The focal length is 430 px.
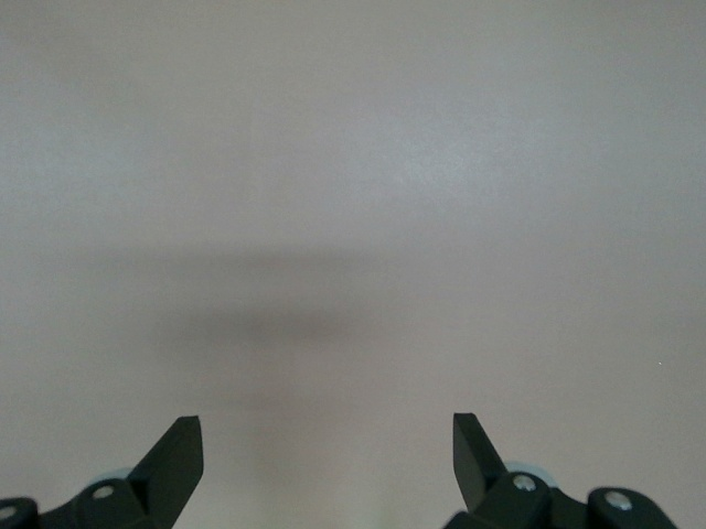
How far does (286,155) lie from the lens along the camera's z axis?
55.9 cm

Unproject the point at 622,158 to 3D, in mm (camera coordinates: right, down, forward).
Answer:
(343, -139, 544)

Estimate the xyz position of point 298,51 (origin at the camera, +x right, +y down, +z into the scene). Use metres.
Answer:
(-0.073, -0.272, 0.536)

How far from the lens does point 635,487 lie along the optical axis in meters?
0.62

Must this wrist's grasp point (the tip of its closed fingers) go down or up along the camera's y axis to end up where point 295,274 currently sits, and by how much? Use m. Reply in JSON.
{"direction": "up", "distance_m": 0.048}

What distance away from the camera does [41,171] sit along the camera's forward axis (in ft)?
1.88

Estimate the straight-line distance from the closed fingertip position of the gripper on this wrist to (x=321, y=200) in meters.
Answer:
0.43

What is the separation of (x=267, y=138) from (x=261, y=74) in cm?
8.0

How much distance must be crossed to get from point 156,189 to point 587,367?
642 mm

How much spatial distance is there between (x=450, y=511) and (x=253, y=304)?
42.9 centimetres

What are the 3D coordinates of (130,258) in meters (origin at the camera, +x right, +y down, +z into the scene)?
(-0.312, -0.011, 0.589)

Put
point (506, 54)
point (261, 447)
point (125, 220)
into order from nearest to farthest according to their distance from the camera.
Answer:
point (506, 54) < point (125, 220) < point (261, 447)

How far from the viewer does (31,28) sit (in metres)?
0.54

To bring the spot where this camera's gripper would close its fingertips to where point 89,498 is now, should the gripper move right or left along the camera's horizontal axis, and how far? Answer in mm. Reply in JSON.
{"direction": "left", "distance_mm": 53}

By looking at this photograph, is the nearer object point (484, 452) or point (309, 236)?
point (484, 452)

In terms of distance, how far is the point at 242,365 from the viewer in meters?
0.61

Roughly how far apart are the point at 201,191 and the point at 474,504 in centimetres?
53.5

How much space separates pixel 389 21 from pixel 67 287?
56.5cm

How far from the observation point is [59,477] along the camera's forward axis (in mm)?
651

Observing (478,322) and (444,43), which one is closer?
(444,43)

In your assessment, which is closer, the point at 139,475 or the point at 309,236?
the point at 139,475

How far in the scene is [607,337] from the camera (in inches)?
23.02

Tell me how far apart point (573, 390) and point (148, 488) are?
617mm

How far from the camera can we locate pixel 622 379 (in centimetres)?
59.4

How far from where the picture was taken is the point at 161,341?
608 mm

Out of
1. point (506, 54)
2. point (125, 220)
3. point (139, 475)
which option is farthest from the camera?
point (125, 220)

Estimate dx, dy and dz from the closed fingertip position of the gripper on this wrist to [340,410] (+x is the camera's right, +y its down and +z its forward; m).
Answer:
(-0.012, 0.149, 0.453)
